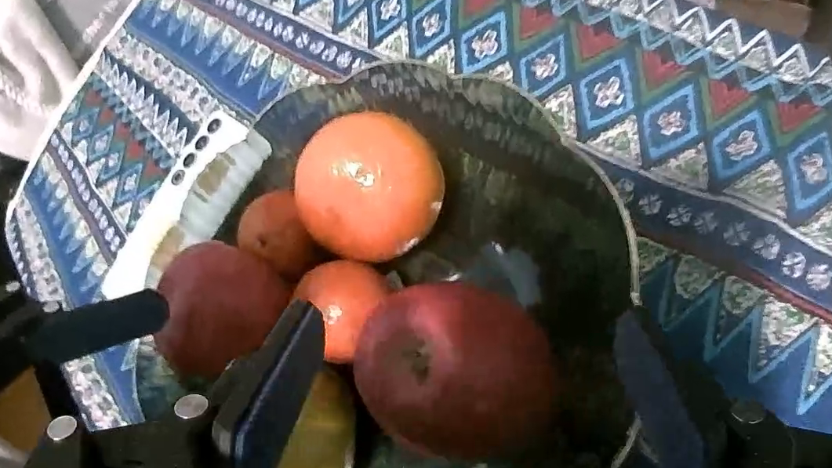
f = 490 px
The distance separating the yellow pear near column 315, row 464 and the dark red apple near column 455, row 372 is roughly 7.5cm.
In reality, the orange near column 368, row 174 is 6.4cm wide.
The yellow pear near column 315, row 464 appears at a camera distance of 15.8cm.
